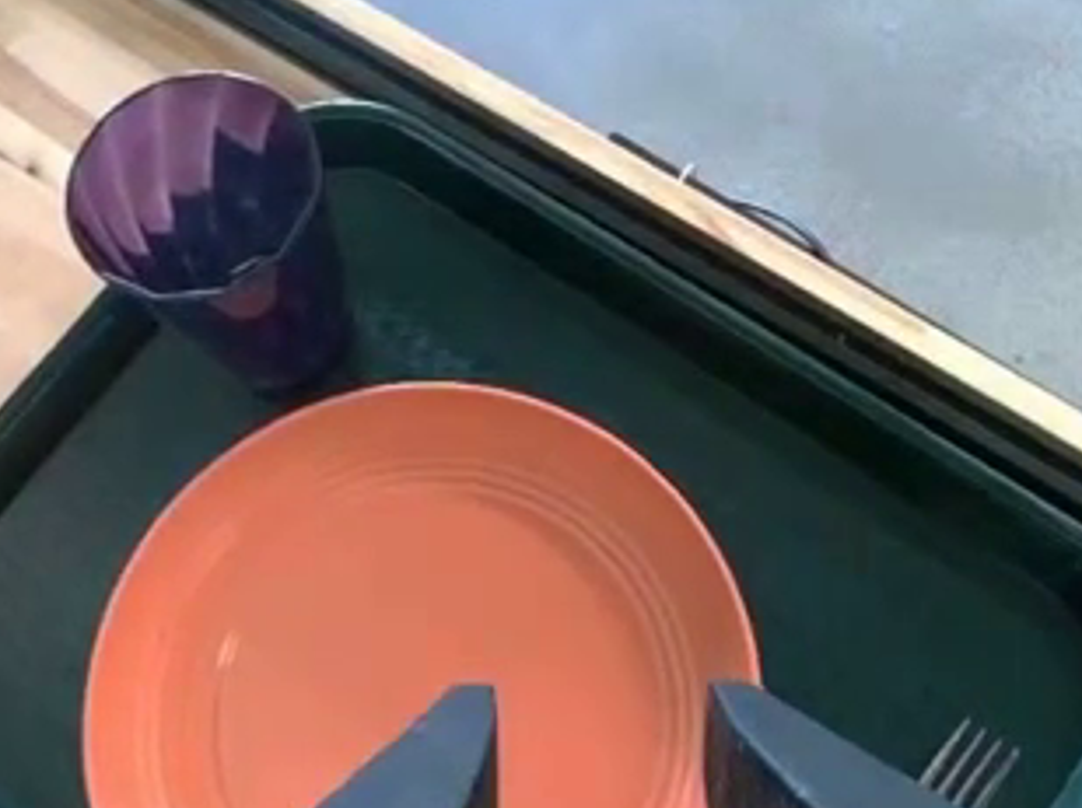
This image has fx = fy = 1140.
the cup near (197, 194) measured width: 4.2 inches.
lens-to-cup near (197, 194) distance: 17.2 inches.
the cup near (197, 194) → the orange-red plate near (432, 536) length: 6.3 inches.
